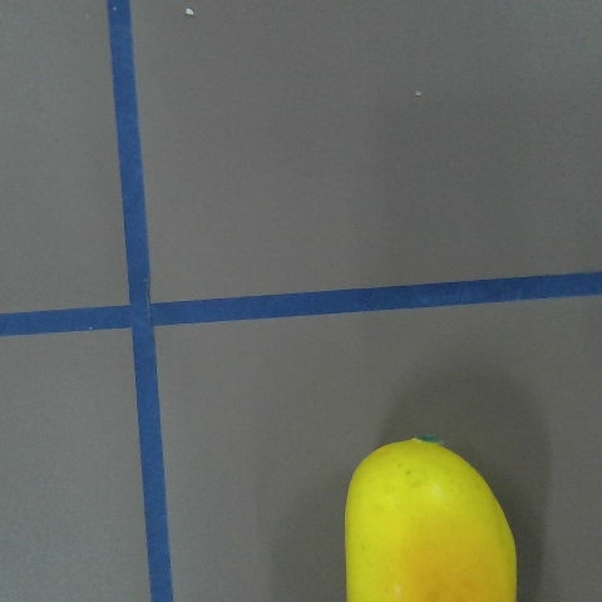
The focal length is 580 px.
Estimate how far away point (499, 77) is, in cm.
24.3
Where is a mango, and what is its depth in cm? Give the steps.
Position in the image: (429, 538)
Endpoints: (345, 519), (506, 519)
Size in the image = 506 − 345 = 161 px
Physical size ≈ 5.7 cm
Depth = focal length × physical size ÷ size in the image = 580 × 5.7 ÷ 161 = 20.5 cm
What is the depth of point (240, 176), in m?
0.25
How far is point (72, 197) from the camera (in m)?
0.26
